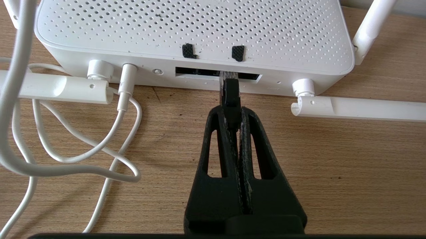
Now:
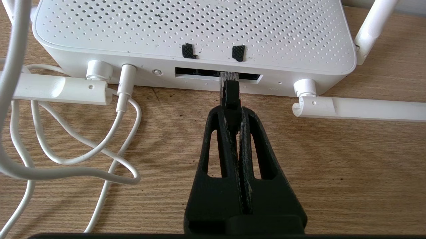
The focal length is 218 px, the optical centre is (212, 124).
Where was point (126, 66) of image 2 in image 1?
[127, 66]
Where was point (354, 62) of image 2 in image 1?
[352, 63]
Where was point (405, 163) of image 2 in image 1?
[402, 162]
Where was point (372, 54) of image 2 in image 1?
[370, 54]
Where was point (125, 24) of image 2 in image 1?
[126, 24]
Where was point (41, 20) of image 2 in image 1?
[43, 19]
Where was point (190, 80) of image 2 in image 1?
[190, 79]
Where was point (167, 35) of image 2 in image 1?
[167, 34]
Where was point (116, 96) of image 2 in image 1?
[117, 95]
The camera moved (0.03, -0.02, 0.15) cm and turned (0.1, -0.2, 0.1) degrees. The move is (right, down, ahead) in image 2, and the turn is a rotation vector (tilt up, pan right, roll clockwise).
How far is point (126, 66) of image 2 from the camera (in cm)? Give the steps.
Same point in image 1: (127, 66)
Lens distortion: small
Corrected for the turn = (127, 66) rotated by (-0.1, 0.2, -0.1) degrees = (128, 67)
Shift in x = 128 - 126 = 2 px, too small to triangulate
Estimated depth ≈ 12.4 cm
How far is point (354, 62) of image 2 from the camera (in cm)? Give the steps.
Same point in image 1: (352, 63)
Lens distortion: small
Corrected for the turn = (352, 63) rotated by (-0.1, 0.2, -0.1) degrees = (353, 63)
Shift in x = 353 - 354 = -1 px, too small to triangulate
Estimated depth ≈ 14.0 cm
